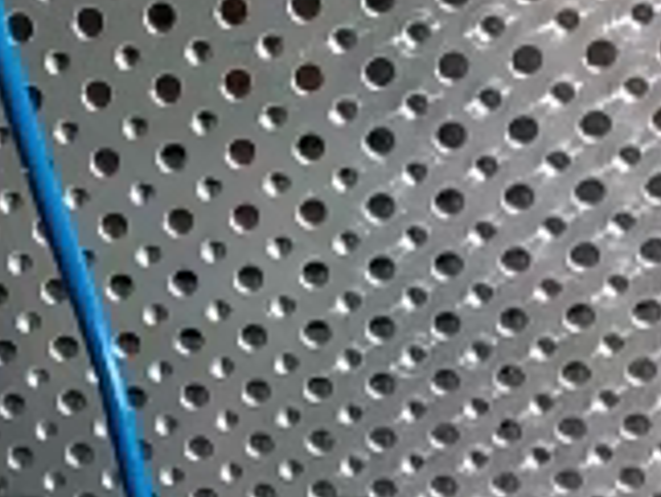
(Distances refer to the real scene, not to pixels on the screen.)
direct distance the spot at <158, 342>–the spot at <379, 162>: 8.9 centimeters
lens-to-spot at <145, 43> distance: 35.0 centimeters
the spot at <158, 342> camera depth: 38.7 centimeters
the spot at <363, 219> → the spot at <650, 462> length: 12.9 centimeters
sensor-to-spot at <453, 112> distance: 36.6 centimeters
